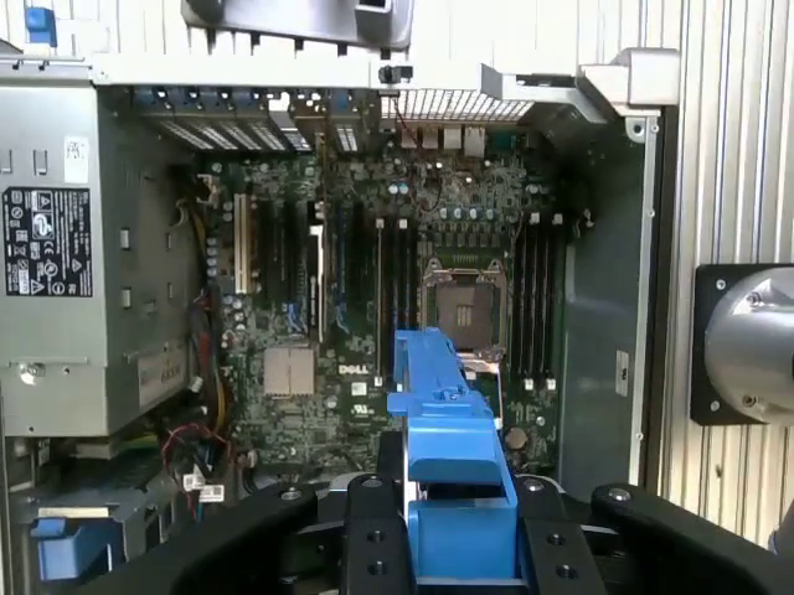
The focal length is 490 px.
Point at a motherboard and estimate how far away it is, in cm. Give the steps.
Pixel: (338, 251)
Edge pixels: (222, 318), (560, 301)
Span in pixels = √((560 − 222)² + (318 − 301)²) = 338 px
Actual span ≈ 30.5 cm
Distance from the camera = focal length × actual span / span in pixels = 490 × 30.5 / 338 = 44.2 cm
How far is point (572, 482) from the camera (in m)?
0.424
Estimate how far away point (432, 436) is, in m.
0.104
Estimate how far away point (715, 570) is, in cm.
8.0
